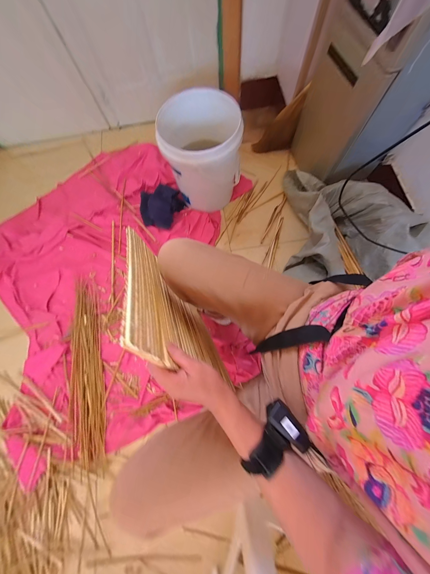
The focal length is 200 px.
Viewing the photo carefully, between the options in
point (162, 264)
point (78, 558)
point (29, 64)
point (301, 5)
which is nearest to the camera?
point (162, 264)

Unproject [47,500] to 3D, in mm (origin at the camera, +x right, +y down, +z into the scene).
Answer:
(-563, 716, 660)

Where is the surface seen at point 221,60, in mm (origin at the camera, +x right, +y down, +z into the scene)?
(27, -985, 856)

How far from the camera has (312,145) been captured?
92.8 centimetres

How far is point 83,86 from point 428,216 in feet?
4.82

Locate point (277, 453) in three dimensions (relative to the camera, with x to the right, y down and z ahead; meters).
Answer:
(0.085, 0.227, 0.268)

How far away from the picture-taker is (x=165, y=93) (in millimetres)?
949

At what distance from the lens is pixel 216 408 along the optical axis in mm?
289

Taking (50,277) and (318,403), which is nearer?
(318,403)

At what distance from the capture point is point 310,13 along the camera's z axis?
0.58m

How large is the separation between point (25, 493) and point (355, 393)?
3.602ft

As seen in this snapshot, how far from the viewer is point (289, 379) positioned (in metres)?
0.35

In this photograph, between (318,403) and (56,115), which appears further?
(56,115)

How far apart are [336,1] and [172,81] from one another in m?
0.70

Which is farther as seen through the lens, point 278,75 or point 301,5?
point 278,75

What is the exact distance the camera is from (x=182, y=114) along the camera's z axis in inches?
28.02

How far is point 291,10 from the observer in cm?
59.6

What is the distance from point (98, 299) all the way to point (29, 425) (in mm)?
505

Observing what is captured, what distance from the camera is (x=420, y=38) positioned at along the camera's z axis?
42.9 cm

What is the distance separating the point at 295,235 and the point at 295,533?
0.84m

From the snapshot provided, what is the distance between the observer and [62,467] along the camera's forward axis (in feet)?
2.23

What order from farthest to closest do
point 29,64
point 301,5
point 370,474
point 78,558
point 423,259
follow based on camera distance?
1. point 29,64
2. point 78,558
3. point 301,5
4. point 423,259
5. point 370,474

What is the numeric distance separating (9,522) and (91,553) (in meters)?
0.30
